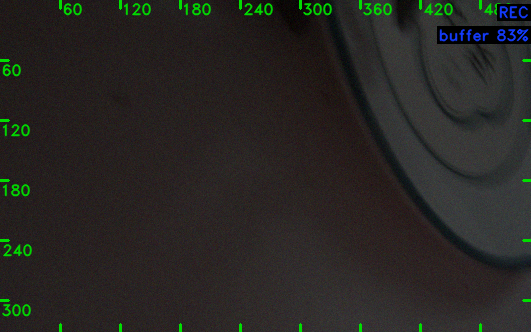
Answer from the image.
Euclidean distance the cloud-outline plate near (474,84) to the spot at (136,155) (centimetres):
13.4
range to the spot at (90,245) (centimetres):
7.5
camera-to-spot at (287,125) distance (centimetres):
9.7
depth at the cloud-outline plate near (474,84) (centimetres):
12.7
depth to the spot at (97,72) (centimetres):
8.1
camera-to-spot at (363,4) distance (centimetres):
10.2
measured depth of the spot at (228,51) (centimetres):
9.3
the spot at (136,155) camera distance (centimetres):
8.1
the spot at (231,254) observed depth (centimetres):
8.4
